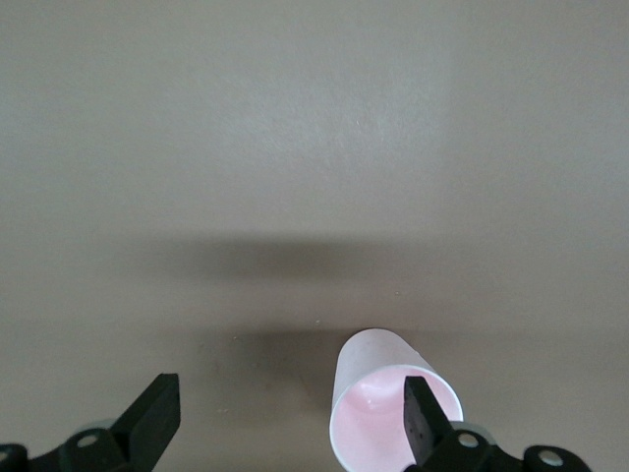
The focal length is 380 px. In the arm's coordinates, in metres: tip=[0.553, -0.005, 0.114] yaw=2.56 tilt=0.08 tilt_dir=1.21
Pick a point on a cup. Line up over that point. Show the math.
Cup: at (378, 397)
Spot straight below the gripper: (300, 295)
Offset right in the picture ≈ 0.058 m
Offset up in the picture ≈ -0.079 m
Picture right, in the arm's axes = (cos(yaw), sin(yaw)) = (cos(2.56), sin(2.56)) = (-0.836, 0.549)
Picture up, in the arm's axes = (-sin(yaw), cos(yaw)) = (-0.549, -0.836)
Move = offset right × picture right + offset up × picture up = 0.058 × (-0.836, 0.549) + (-0.079) × (-0.549, -0.836) = (-0.005, 0.098) m
Target = tip + move = (0.553, -0.005) + (-0.005, 0.098) = (0.548, 0.093) m
Distance to move = √((-0.005)² + 0.098²) = 0.098 m
Lined up before moving (within 0.02 m)? 0.098 ≥ 0.02, so no
